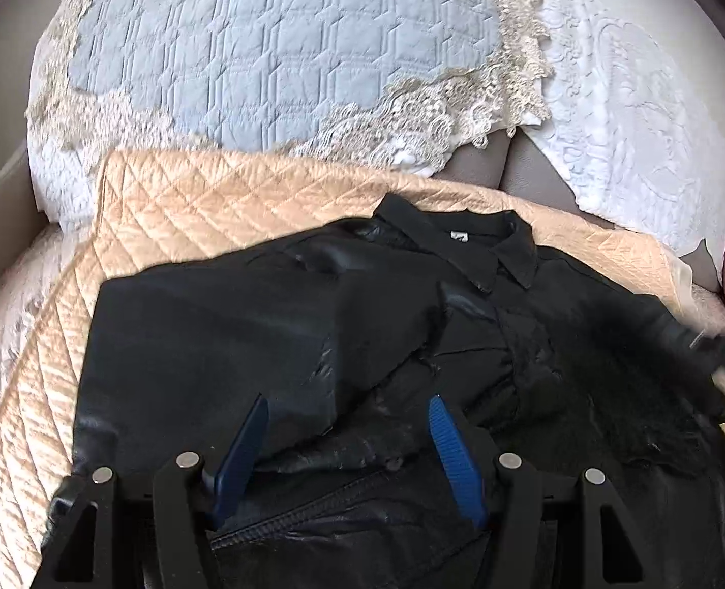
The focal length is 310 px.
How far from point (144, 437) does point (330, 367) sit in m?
0.109

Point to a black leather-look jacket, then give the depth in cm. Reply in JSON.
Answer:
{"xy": [209, 333], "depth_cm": 16.1}

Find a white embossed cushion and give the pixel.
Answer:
(631, 94)

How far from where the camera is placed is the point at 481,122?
31.3 cm

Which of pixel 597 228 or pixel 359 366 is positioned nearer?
pixel 359 366

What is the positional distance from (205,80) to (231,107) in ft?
0.162

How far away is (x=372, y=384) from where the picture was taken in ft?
0.557

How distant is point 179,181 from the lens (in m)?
0.264

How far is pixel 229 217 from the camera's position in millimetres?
292

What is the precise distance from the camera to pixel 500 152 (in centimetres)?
36.6

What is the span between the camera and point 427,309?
8.43 inches

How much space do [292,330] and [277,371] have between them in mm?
28

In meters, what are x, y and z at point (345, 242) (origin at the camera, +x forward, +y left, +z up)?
(0.252, 0.014, 0.043)

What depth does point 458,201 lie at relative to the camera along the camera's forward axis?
35.6cm

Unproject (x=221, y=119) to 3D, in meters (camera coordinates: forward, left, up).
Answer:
(0.276, 0.149, 0.194)

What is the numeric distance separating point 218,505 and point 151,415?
0.100m

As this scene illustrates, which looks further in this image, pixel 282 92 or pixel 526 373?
pixel 282 92

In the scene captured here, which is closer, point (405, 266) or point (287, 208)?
point (405, 266)

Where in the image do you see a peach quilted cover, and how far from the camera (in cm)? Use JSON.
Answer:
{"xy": [199, 206], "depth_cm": 28.3}

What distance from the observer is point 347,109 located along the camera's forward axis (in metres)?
0.287
